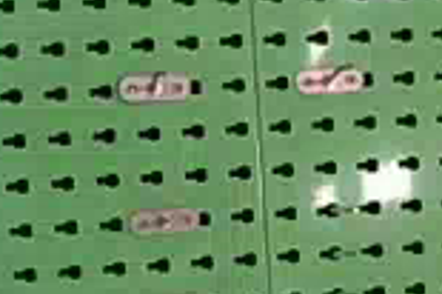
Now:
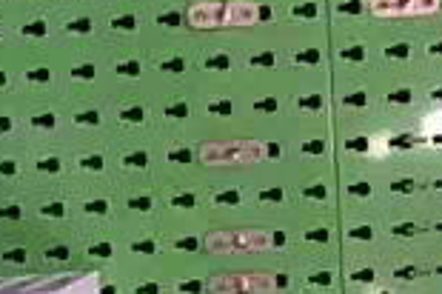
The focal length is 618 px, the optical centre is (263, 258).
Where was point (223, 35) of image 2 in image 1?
[155, 108]
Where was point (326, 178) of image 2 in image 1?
[257, 246]
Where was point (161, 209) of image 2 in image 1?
[92, 278]
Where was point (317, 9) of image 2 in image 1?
[246, 85]
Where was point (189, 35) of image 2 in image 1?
[121, 108]
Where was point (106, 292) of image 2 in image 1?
out of view
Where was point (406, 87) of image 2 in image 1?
[332, 158]
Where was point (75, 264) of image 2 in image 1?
out of view
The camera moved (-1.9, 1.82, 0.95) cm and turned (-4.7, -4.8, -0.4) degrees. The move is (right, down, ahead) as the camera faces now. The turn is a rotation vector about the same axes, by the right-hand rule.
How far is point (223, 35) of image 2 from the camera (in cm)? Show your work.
Same point in image 1: (155, 108)
Lens distortion: small
Without the rotation = (155, 108) rotated by (4.7, 4.8, 0.4) degrees = (207, 54)
Parallax in y = 54 - 35 = 19 px
Pixels from centre = 54 - 258 = -204 px
Depth = (focal length · move down - pixels from centre · move ahead) / parallax = (618 · 1.82 - (-204) · 0.95) / 19 = (1124.76 - (-193.8)) / 19 = 1318.56 / 19 = 69.4 cm
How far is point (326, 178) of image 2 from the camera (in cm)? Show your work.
Same point in image 1: (257, 246)
Lens distortion: small
Without the rotation = (257, 246) rotated by (4.7, 4.8, 0.4) degrees = (309, 195)
Parallax in x = 309 - 326 = -17 px
Pixels from centre = 309 - 263 = 46 px
Depth = (focal length · move right - pixels from centre · move ahead) / parallax = (618 · (-1.9) - 46 · 0.95) / (-17) = (-1174.2 - 43.7) / (-17) = -1217.9 / (-17) = 71.6 cm
